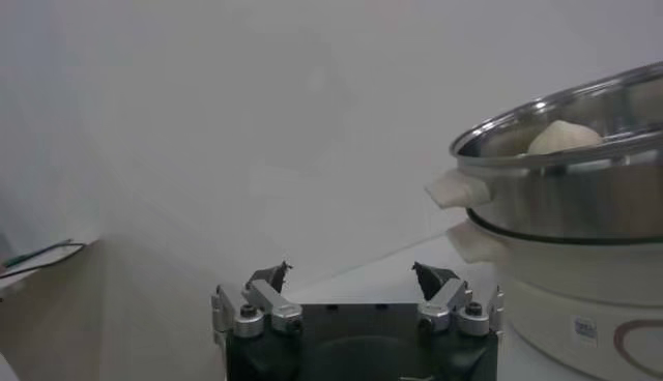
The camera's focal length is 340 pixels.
The photo places the spot at (46, 152) at a depth of 24.1 in.
The real-world distance between the spot at (46, 152) and the spot at (146, 204) is approximately 7.7 in.
The difference in camera distance, the spot at (252, 93) minus the spot at (559, 348), is 11.9 in.
The camera is separated from the spot at (146, 204) by 25.3 in.
From the camera's viewpoint, the farther of the spot at (85, 205) and the spot at (616, 295) is the spot at (85, 205).
